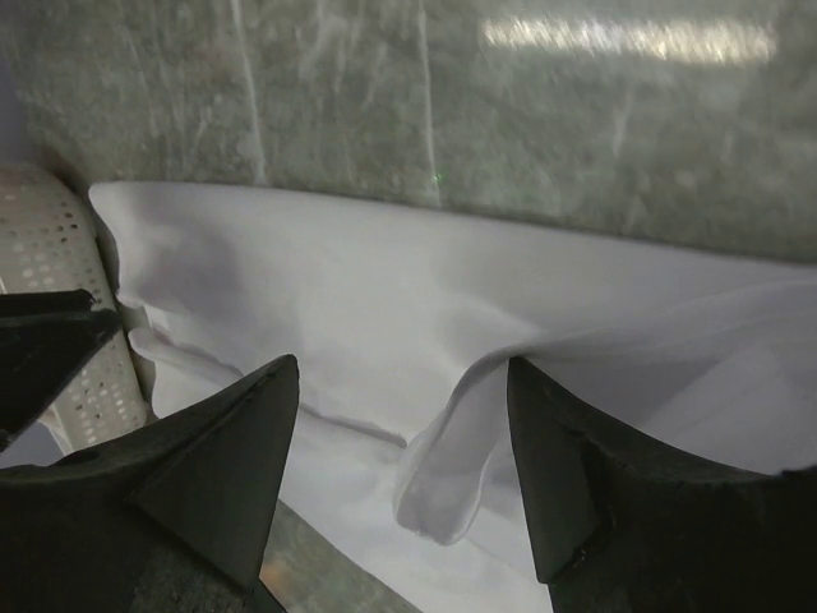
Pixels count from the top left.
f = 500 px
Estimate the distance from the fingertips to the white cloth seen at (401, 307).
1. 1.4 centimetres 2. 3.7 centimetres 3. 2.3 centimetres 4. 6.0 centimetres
4
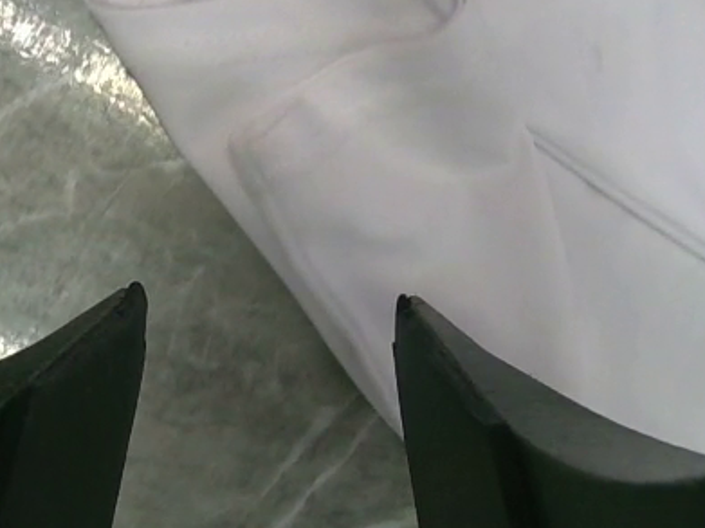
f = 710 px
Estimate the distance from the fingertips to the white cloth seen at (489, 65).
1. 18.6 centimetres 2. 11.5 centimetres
2
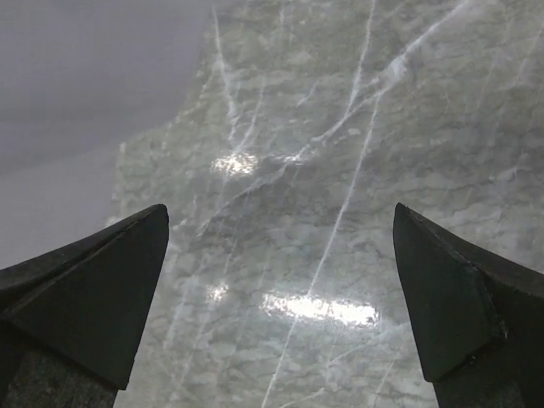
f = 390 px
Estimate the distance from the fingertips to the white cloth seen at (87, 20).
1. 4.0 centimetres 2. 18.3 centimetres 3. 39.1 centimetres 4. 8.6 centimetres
3
